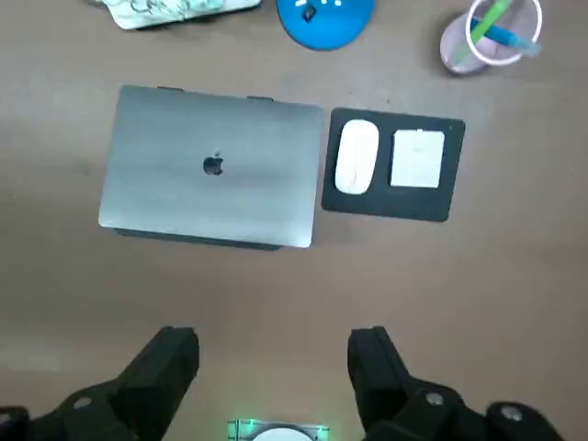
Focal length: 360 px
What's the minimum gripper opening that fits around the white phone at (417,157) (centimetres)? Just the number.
7.7
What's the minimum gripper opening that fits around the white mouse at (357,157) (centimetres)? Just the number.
6.0
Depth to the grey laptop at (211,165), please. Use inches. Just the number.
20.2
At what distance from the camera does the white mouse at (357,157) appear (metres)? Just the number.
0.539
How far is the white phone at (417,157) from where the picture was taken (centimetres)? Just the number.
55.4
